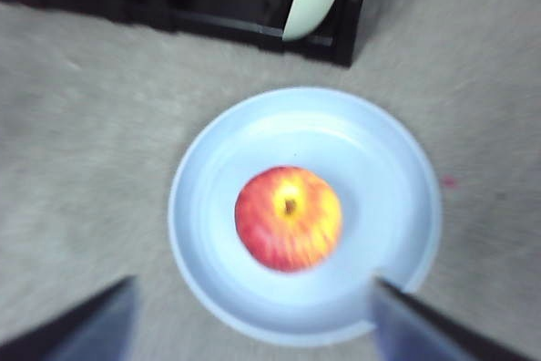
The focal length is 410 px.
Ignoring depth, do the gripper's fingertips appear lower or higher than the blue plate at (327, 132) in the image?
lower

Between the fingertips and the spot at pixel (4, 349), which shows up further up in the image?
the fingertips

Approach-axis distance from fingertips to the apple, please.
123 mm

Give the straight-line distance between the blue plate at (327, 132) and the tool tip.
235 mm

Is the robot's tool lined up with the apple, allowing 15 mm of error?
no

